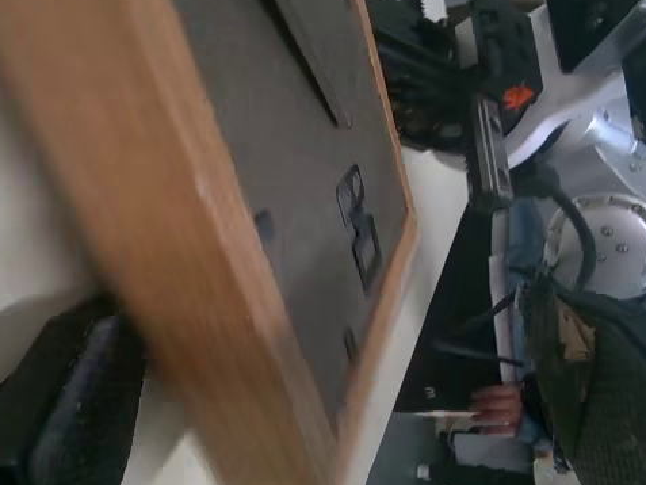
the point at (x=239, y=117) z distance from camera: 3.3 inches
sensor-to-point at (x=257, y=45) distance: 3.8 inches
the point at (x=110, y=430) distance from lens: 2.8 inches
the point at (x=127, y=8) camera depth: 2.4 inches
